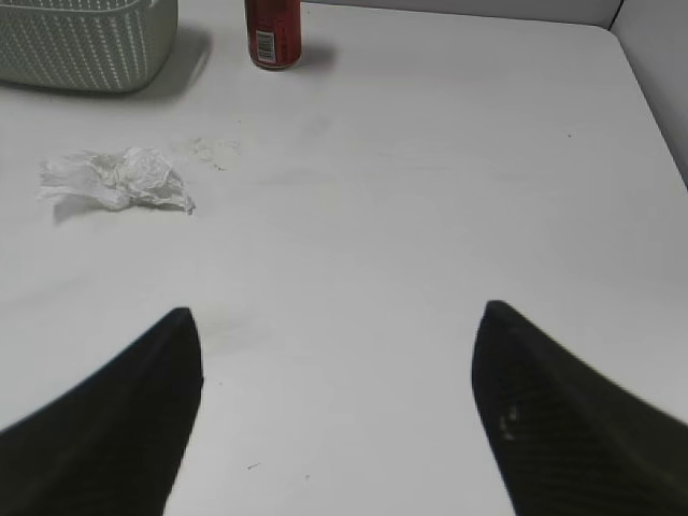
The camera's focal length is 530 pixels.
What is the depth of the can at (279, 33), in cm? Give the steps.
Actual span ≈ 5.0 cm
Opposite edges: (248, 35), (300, 33)
Apparent span = √((300 − 248)² + (35 − 33)²) = 52 px
Distance from the camera = focal length × actual span ÷ apparent span = 530 × 5.0 ÷ 52 = 51.0 cm
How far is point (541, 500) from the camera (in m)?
0.090
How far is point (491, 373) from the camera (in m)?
0.110
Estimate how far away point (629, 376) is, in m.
0.335
